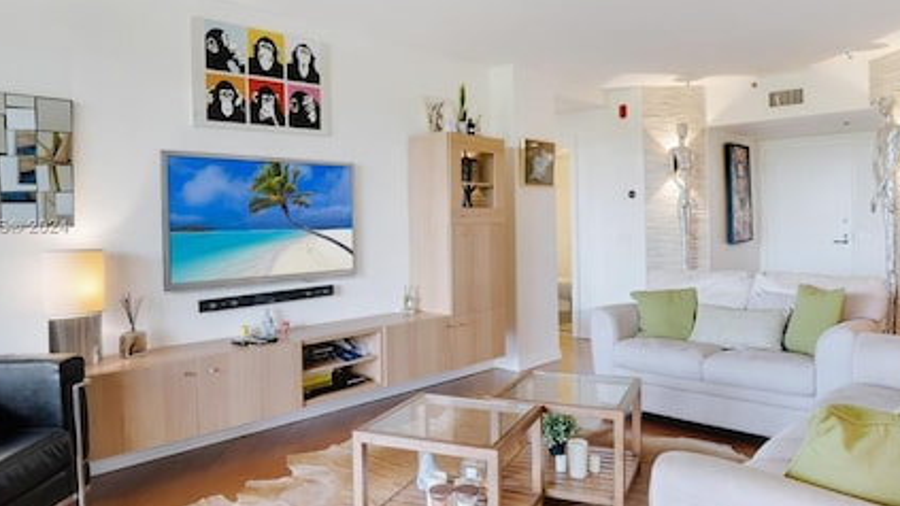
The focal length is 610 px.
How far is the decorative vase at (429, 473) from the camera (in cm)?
244.1
